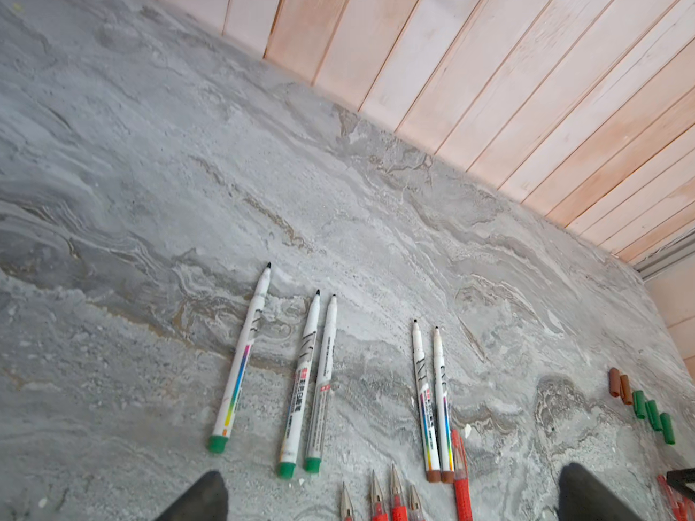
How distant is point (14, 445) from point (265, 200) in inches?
8.52

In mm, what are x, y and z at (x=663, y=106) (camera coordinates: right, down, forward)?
(484, -221, 501)

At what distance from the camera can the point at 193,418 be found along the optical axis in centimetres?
22.4

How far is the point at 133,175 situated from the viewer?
292mm

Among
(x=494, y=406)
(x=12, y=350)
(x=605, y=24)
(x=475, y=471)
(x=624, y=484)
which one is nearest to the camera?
(x=12, y=350)

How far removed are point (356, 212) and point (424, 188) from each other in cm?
13.3

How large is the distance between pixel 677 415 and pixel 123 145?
0.78 meters

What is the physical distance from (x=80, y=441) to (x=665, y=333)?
88.3 centimetres

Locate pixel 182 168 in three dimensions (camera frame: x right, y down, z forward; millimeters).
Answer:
(-130, -69, 315)

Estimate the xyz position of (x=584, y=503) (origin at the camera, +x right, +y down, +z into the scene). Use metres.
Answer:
(0.053, 0.051, 0.072)

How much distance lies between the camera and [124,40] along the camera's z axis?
14.20 inches

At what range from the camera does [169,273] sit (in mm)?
265

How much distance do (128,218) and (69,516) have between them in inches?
6.59

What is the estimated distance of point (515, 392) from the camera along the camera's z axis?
0.35m

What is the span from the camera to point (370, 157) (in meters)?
0.45

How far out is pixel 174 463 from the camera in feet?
0.68

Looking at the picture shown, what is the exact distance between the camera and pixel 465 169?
23.30 inches

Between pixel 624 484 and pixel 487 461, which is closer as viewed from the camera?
pixel 487 461

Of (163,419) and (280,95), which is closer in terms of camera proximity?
(163,419)

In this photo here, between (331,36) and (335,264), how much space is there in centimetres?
28.9

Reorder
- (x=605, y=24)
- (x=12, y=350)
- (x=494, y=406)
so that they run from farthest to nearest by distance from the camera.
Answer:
(x=605, y=24)
(x=494, y=406)
(x=12, y=350)

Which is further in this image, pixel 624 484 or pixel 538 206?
pixel 538 206

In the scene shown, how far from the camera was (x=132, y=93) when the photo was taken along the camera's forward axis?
0.33m
